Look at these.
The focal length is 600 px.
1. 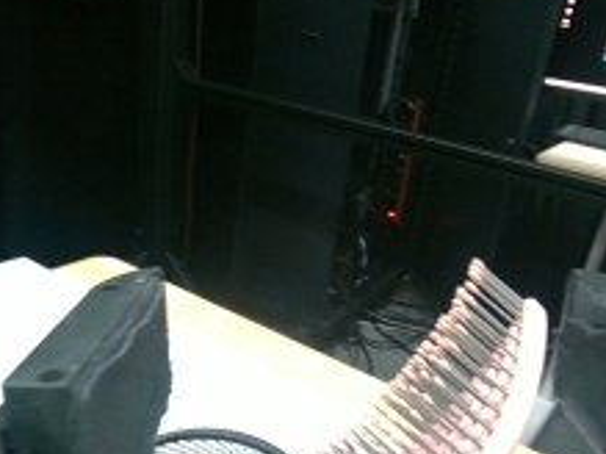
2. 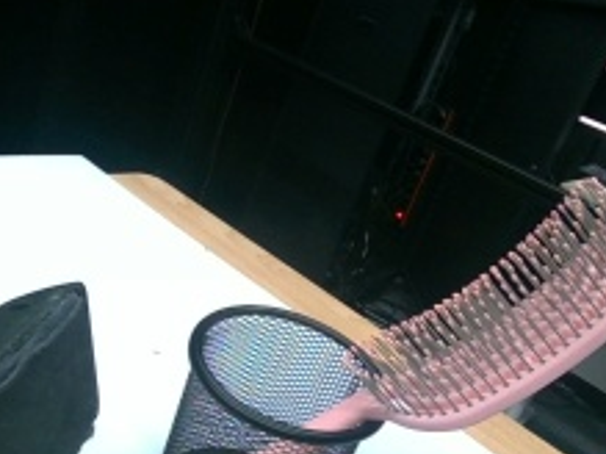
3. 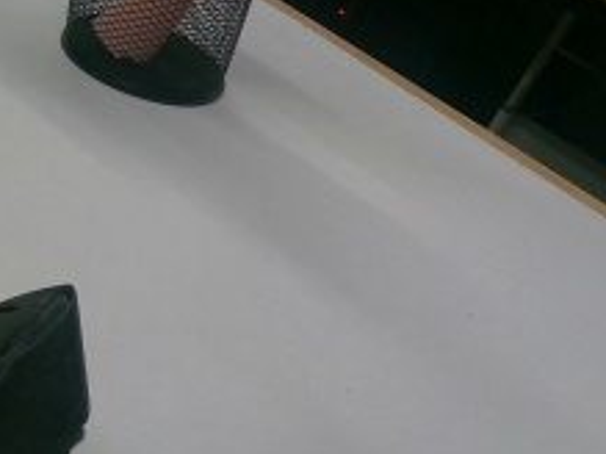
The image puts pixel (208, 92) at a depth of 31 centimeters.
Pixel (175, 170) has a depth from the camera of 25 centimeters.
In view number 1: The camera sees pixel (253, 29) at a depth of 135 centimeters.
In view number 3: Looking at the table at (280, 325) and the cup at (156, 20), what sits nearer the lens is the table.
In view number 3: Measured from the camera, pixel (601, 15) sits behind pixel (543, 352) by 79 centimeters.
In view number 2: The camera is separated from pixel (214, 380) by 23 centimeters.
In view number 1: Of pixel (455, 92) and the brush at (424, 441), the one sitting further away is pixel (455, 92).
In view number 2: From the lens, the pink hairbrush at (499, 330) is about 21 centimeters away.
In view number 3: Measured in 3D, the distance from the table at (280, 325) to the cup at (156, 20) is 15 centimeters.
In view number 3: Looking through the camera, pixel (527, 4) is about 156 centimeters away.
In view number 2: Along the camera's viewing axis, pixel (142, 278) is 47 centimeters out.
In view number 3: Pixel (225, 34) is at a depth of 29 centimeters.
